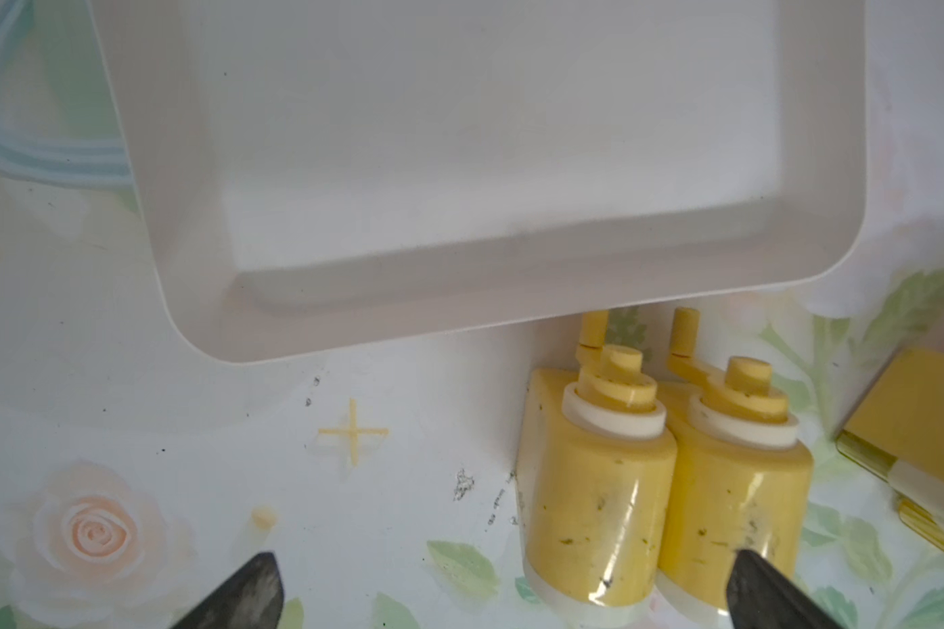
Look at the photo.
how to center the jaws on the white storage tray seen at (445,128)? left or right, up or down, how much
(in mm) left 29 / up 69
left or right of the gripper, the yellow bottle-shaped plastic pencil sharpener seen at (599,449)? right
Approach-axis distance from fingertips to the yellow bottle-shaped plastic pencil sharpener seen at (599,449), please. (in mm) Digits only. 51
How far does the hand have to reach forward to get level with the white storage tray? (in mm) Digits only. 153
